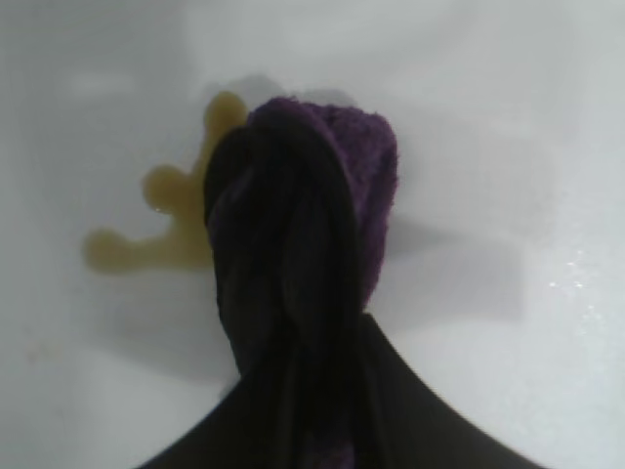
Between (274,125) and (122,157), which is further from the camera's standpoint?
(122,157)

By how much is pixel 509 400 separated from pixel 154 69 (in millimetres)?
137

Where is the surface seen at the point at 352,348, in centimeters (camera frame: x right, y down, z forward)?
(0.7, 2.5, 10.1)

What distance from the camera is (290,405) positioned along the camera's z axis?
8.1 cm

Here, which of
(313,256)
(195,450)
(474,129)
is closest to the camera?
(195,450)

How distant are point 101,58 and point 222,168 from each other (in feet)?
0.187

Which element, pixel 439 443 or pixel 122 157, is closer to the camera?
pixel 439 443

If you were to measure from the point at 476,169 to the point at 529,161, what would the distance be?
0.047 ft

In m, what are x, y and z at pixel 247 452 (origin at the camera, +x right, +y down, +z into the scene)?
(-0.009, 0.030, 0.066)

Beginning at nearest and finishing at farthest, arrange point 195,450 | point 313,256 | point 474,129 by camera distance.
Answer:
point 195,450
point 313,256
point 474,129

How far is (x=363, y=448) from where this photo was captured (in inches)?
3.58

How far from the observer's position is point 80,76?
14.1 cm

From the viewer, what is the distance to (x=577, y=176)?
0.447 feet

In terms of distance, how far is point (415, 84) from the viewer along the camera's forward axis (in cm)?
13.7

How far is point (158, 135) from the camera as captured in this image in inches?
5.57

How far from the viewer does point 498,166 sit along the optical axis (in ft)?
0.450

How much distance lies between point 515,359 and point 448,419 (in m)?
0.078

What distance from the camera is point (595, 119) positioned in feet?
0.442

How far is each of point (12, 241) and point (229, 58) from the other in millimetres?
83

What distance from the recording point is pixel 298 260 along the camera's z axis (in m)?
0.107

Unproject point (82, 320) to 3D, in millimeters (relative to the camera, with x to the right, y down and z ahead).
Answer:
(-69, 29, 150)

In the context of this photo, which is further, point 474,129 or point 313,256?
point 474,129

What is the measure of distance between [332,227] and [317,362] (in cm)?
3.0
